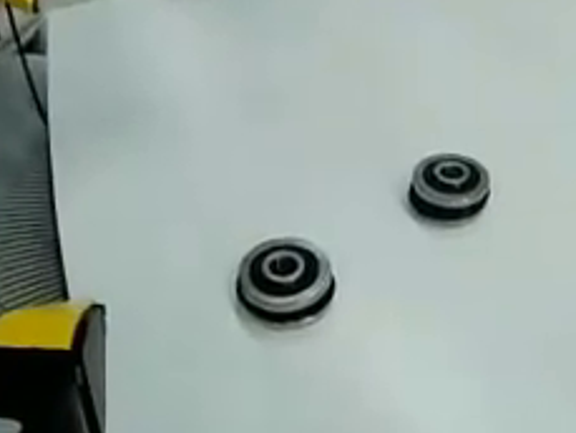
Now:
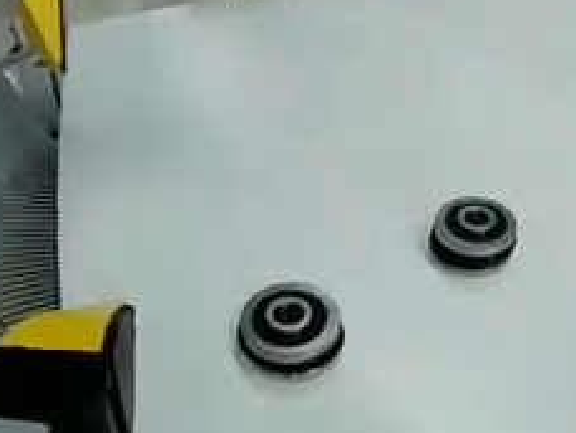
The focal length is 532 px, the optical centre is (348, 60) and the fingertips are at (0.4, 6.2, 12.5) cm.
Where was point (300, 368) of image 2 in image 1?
[295, 316]
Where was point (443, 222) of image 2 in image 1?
[421, 177]
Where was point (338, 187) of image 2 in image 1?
[319, 149]
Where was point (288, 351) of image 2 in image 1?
[283, 300]
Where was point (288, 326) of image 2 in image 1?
[283, 277]
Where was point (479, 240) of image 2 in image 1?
[454, 192]
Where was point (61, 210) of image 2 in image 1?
[56, 186]
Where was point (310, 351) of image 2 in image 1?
[304, 300]
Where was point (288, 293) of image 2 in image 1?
[281, 247]
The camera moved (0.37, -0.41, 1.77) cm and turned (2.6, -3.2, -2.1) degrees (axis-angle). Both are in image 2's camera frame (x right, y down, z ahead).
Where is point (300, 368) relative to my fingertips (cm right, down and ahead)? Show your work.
Match in image 1: (295, 316)
Lens distortion: too large to triangulate
Depth by eye ≈ 18.5 cm
Right of the camera ≈ -1.9 cm
Down from the camera ≈ 12.2 cm
From the fingertips = (right, down, depth) - fingertips = (-1.9, 12.2, 18.5) - (0.4, 6.2, 12.5) = (-2.3, 6.0, 6.0) cm
If I closed now, would that point be between the fingertips? no
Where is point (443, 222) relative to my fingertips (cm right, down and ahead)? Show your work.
Match in image 1: (421, 177)
Lens distortion: too large to triangulate
Depth by eye ≈ 25.5 cm
Right of the camera ≈ 4.8 cm
Down from the camera ≈ 8.1 cm
From the fingertips = (right, down, depth) - fingertips = (4.8, 8.1, 25.5) - (0.4, 6.2, 12.5) = (4.4, 1.9, 13.0) cm
If I closed now, would that point be between the fingertips? no
